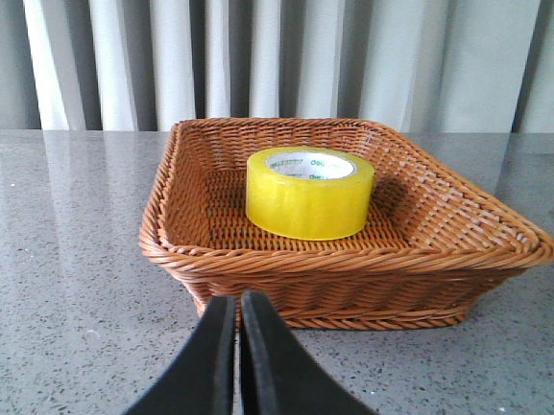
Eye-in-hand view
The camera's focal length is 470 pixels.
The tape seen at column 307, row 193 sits 14.7 inches from the camera.
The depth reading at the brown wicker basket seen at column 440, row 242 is 14.2 inches.
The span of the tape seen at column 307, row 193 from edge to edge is 4.2 inches.
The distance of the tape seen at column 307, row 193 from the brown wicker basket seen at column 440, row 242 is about 4.2 inches.
